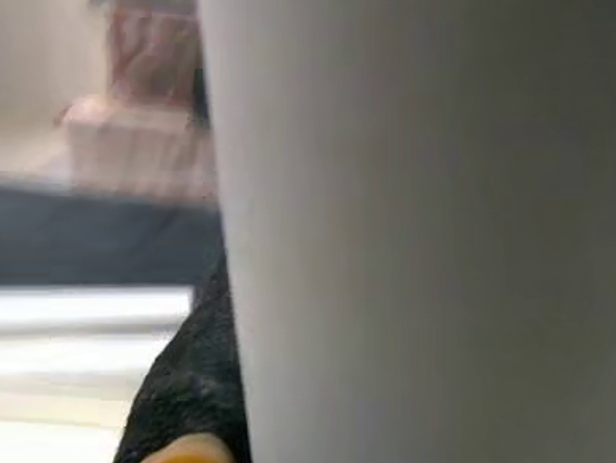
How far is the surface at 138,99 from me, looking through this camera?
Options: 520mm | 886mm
886mm
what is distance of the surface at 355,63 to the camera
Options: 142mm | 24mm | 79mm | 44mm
44mm
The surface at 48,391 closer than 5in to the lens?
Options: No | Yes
No
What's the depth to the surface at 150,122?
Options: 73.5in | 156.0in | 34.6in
34.6in
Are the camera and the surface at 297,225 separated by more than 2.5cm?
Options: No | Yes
Yes
